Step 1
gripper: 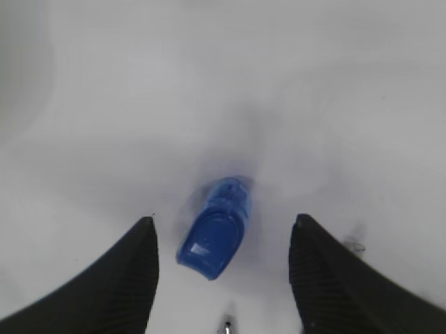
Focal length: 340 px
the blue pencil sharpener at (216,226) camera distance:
125 millimeters
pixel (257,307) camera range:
170 millimeters
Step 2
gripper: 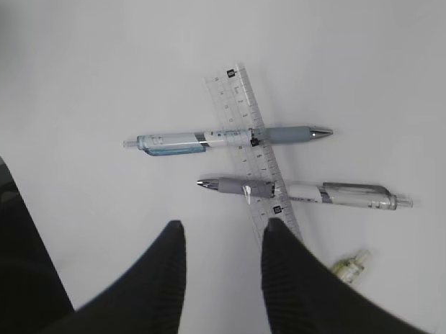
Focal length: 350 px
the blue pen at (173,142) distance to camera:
253 millimeters
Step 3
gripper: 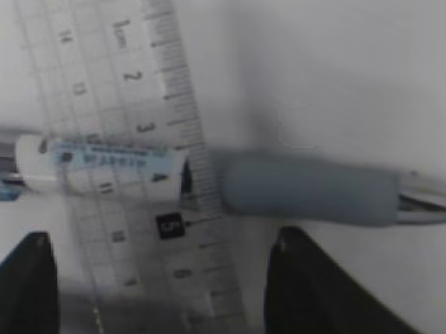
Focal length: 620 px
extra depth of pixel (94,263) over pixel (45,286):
27 millimeters
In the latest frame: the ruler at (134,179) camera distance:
119 millimeters
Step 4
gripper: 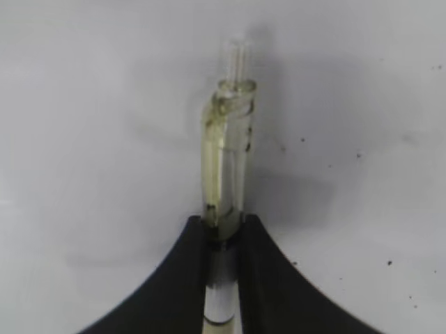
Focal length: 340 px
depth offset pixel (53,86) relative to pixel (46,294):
-38 millimeters
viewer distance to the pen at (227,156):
106 millimeters
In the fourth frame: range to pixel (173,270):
82 millimeters
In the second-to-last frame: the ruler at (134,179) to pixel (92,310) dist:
35 millimeters
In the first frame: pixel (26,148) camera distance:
165 millimeters
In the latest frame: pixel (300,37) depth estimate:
94 millimeters
